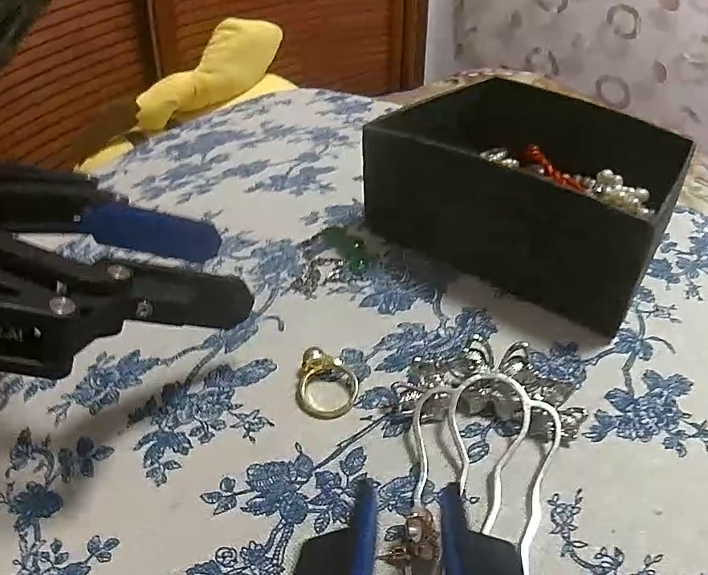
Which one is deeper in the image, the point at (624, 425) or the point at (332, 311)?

the point at (332, 311)

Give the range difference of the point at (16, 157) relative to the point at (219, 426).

approx. 20.7 inches

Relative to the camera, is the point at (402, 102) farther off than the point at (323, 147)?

yes

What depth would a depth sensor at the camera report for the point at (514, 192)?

approx. 6.9 inches

